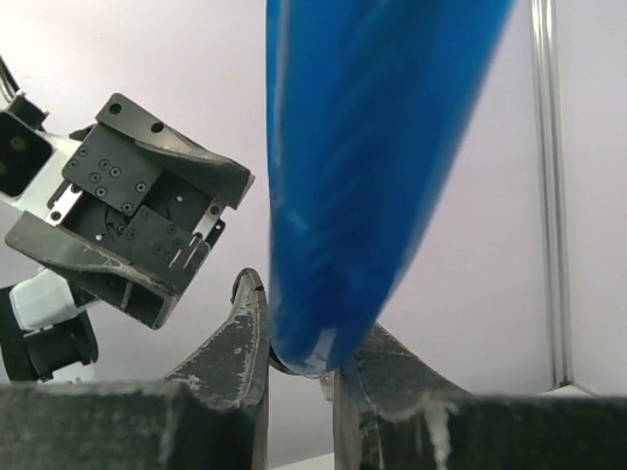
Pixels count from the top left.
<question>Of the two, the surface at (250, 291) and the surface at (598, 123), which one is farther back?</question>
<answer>The surface at (598, 123) is the more distant one.</answer>
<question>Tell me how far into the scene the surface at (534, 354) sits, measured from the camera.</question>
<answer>Depth: 1010 millimeters.</answer>
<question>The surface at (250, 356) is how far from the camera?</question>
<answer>88 millimeters or so.</answer>
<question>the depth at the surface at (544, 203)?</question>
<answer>Its depth is about 957 millimeters.</answer>
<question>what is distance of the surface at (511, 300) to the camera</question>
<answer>Its depth is about 979 millimeters.</answer>
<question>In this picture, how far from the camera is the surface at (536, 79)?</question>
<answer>The surface at (536, 79) sits about 918 millimeters away.</answer>
